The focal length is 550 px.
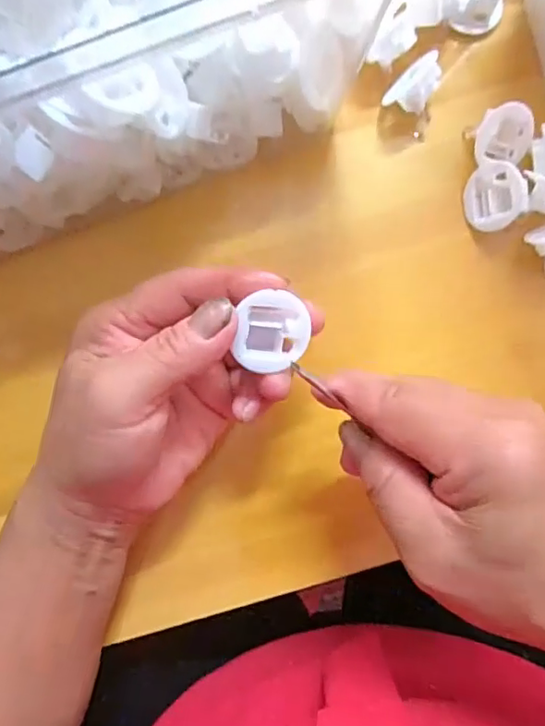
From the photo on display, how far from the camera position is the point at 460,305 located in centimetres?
29.5

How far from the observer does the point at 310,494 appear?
11.10 inches

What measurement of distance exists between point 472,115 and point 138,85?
181 millimetres

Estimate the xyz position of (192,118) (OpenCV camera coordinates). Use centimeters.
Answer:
(-3.4, -10.3, 23.3)

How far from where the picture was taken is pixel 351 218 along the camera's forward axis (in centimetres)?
29.6

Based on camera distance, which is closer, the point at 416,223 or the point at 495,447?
the point at 495,447

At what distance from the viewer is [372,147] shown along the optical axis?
11.54 inches

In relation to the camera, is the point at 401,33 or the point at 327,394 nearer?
the point at 327,394

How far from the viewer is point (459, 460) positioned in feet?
0.560

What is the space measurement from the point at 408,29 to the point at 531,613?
0.868 feet

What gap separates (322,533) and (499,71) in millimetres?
257

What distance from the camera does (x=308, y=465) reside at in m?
0.281

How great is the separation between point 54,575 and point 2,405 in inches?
4.34

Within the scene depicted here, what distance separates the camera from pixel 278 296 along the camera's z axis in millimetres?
213

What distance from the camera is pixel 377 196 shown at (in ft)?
0.970

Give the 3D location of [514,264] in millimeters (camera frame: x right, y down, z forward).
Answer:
(126, -51, 287)

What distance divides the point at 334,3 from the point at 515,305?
0.552ft

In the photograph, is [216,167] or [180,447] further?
[216,167]

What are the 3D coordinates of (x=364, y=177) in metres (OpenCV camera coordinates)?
(0.049, -0.099, 0.294)

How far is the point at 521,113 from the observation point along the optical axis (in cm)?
26.9

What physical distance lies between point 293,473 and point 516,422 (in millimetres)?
137

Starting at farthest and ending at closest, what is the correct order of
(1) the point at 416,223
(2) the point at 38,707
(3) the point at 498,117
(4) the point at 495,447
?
(1) the point at 416,223
(3) the point at 498,117
(2) the point at 38,707
(4) the point at 495,447

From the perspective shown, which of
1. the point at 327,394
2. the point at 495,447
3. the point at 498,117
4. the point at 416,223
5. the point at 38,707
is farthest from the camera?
the point at 416,223
